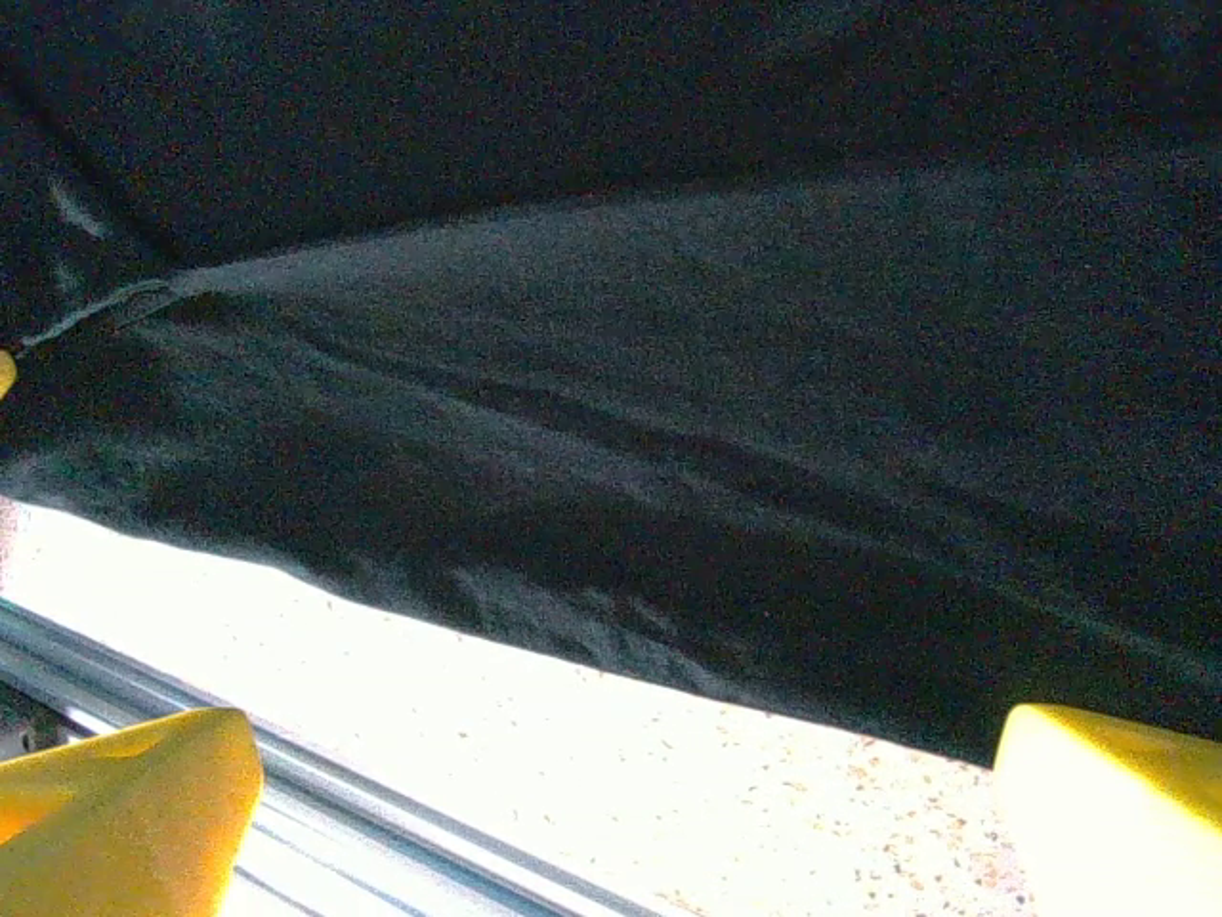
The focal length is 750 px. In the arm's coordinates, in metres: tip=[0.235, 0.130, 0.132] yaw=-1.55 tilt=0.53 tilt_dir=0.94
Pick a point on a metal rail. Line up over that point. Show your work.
Metal rail: pixel (287, 784)
Where the gripper would land: (813, 532)
Offset right in the picture ≈ -0.220 m
Offset up in the picture ≈ -0.132 m
Picture right, in the arm's axes = (cos(yaw), sin(yaw)) = (cos(-1.55), sin(-1.55)) = (0.021, -1.000)
Picture up, in the arm's axes = (-sin(yaw), cos(yaw)) = (1.000, 0.021)
Move = offset right × picture right + offset up × picture up = -0.220 × (0.021, -1.000) + (-0.132) × (1.000, 0.021) = (-0.137, 0.217) m
New position = tip + move = (0.235, 0.130) + (-0.137, 0.217) = (0.098, 0.347) m
Distance to move = √((-0.137)² + 0.217²) = 0.257 m
Already lined up (within 0.02 m)? 0.257 ≥ 0.02, so no
